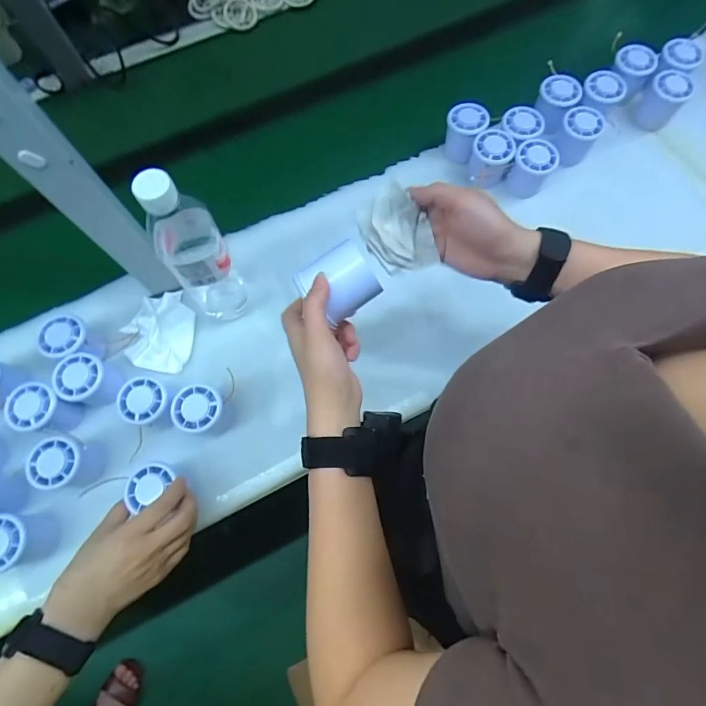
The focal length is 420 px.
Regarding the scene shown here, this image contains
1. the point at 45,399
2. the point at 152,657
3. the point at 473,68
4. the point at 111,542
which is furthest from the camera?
the point at 152,657

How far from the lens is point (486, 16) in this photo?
729 mm

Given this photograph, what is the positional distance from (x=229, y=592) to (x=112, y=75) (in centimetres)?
122.5

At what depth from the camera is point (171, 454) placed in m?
0.493

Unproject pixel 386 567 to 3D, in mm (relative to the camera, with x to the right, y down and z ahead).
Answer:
(23, 147, 285)

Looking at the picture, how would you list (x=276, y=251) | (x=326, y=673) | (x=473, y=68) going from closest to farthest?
1. (x=326, y=673)
2. (x=276, y=251)
3. (x=473, y=68)

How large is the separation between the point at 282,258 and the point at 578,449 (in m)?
0.487

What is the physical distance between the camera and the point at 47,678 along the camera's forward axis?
34.6 cm

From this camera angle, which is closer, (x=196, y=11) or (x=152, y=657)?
(x=196, y=11)

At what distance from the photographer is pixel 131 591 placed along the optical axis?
0.395 m

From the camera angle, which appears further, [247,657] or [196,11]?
[247,657]

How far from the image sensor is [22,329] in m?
0.544

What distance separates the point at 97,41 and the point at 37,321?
1.677 ft

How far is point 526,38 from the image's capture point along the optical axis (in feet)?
2.671

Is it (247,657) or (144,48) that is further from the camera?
(247,657)

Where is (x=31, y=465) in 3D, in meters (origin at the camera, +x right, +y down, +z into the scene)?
(-0.346, 0.121, 0.448)

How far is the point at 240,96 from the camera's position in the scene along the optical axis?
837mm

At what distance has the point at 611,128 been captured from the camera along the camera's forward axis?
2.017 feet

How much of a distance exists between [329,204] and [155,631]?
1.181 metres

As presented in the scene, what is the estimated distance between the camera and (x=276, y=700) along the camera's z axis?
4.053 feet

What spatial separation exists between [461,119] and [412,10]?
1.836ft

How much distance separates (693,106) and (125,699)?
169.4cm

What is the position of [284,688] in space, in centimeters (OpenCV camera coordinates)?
(-20.7, 100.8, 125.1)
